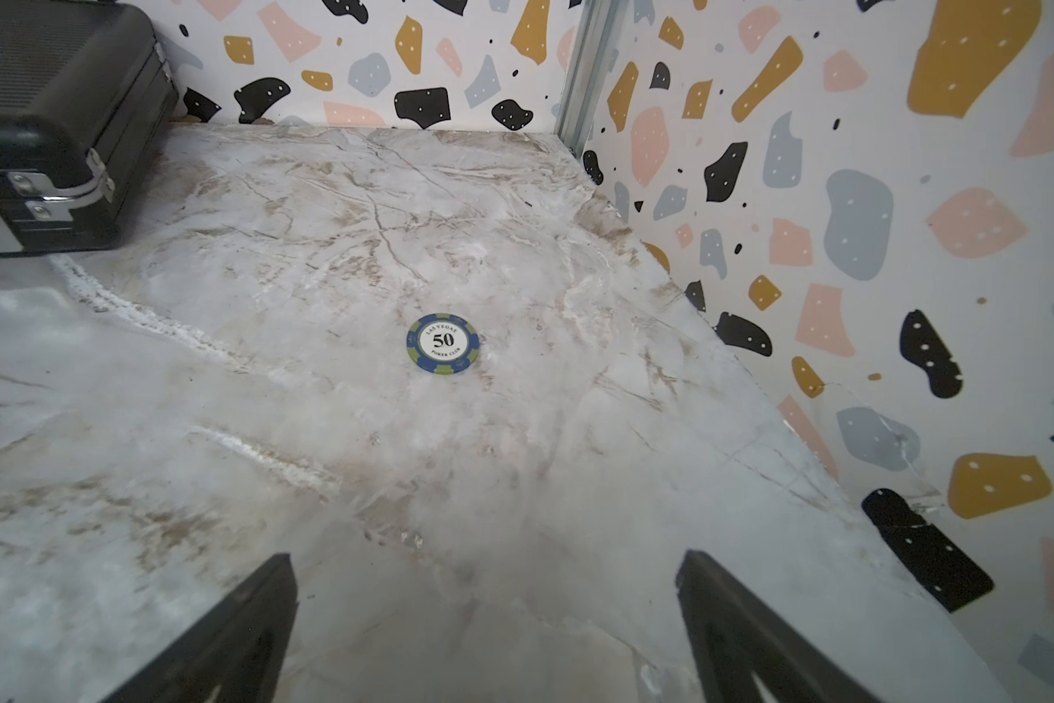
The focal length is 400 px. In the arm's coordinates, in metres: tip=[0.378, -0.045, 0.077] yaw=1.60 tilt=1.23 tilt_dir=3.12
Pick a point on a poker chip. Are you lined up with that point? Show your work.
Poker chip: at (442, 344)
Spot straight below the gripper: (467, 631)
Error right in the image ≈ -0.020 m
Error up in the image ≈ 0.124 m
Image right, in the arm's axes = (cos(yaw), sin(yaw)) = (cos(1.60), sin(1.60)) = (-0.029, 1.000)
Image up, in the arm's axes = (-sin(yaw), cos(yaw)) = (-1.000, -0.029)
Move = error right · image right + error up · image up = -0.020 · (-0.029, 1.000) + 0.124 · (-1.000, -0.029) = (-0.123, -0.024) m
Target = tip + move = (0.378, -0.045) + (-0.123, -0.024) = (0.255, -0.069) m
Distance to move = √((-0.123)² + (-0.024)²) = 0.125 m
Lined up (within 0.02 m)? 0.125 ≥ 0.02, so no
